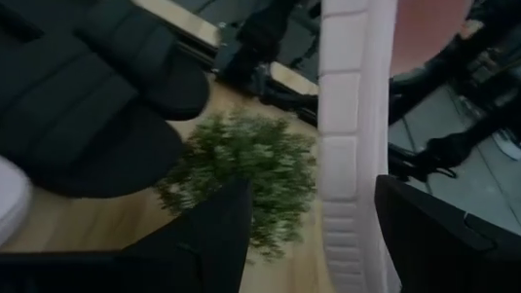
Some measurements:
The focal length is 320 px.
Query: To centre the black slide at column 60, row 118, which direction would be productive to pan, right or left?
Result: left
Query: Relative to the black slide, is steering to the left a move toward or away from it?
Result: toward
